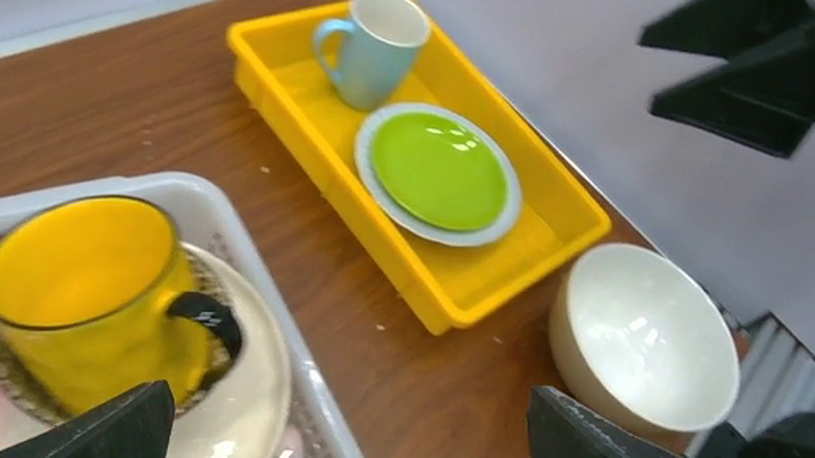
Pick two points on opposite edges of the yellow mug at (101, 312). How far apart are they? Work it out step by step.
Physical size ≈ 8.4 cm
Edges: (23, 363), (186, 258)
Size in the image = √((186 - 23)² + (363 - 258)²) = 194 px
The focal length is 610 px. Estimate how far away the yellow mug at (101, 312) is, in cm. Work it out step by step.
Depth = focal length × physical size / size in the image = 610 × 8.4 / 194 = 26.4 cm
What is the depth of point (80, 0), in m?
0.617
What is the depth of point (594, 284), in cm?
59.5
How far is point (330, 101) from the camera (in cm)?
66.9
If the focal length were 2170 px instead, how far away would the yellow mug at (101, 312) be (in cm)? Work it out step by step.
Depth = focal length × physical size / size in the image = 2170 × 8.4 / 194 = 94.0 cm
